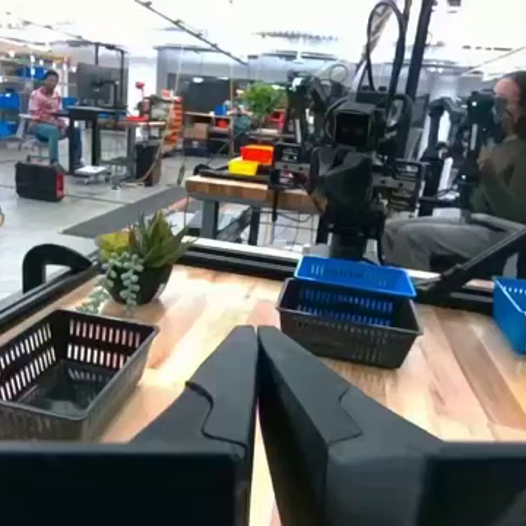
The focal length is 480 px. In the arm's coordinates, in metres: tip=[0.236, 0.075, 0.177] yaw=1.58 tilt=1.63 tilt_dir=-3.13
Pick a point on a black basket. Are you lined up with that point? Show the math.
Black basket: pixel (354, 326)
Where the gripper would land, going straight down: below the image
Offset right in the image ≈ 0.142 m
Offset up in the image ≈ 0.357 m
Image right, in the arm's axes = (cos(yaw), sin(yaw)) = (cos(1.58), sin(1.58)) = (-0.009, 1.000)
Image up, in the arm's axes = (-sin(yaw), cos(yaw)) = (-1.000, -0.009)
Move = offset right · image right + offset up · image up = 0.142 · (-0.009, 1.000) + 0.357 · (-1.000, -0.009) = (-0.358, 0.139) m
Target = tip + move = (0.236, 0.075) + (-0.358, 0.139) = (-0.122, 0.214) m
Distance to move = √((-0.358)² + 0.139²) = 0.384 m
Lined up (within 0.02 m)? 0.384 ≥ 0.02, so no
